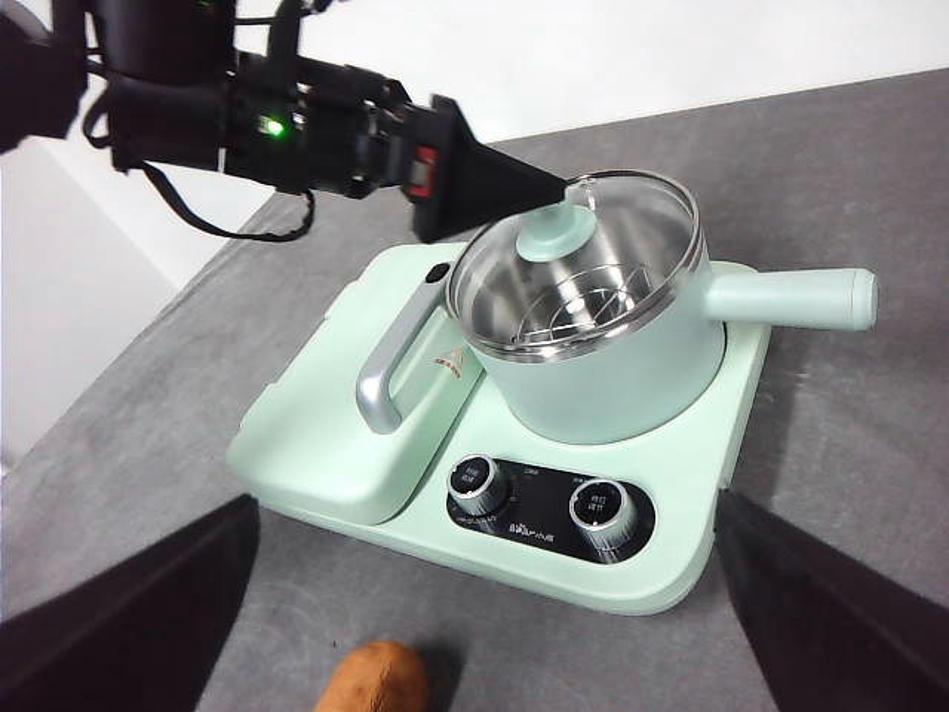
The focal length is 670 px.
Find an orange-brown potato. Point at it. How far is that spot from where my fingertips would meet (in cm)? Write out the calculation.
Where the fingertips would meet: at (491, 514), depth ≈ 12.3 cm
Orange-brown potato: at (380, 678), depth ≈ 37.1 cm
Ahead = object depth - fingertip depth = 37.1 - 12.3 = 24.8 cm
Right of the fingertips ≈ -6.0 cm
Down from the fingertips ≈ 15.0 cm
Straight-line distance = √(ahead² + right² + down²) = √(24.8² + (-6.0)² + 15.0²) = 29.6 cm
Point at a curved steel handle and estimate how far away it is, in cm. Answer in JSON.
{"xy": [380, 414], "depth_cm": 43.8}
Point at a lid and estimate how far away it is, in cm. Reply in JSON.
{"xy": [555, 281], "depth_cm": 40.4}
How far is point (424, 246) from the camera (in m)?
0.591
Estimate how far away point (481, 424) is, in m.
0.465
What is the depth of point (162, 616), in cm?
9.2
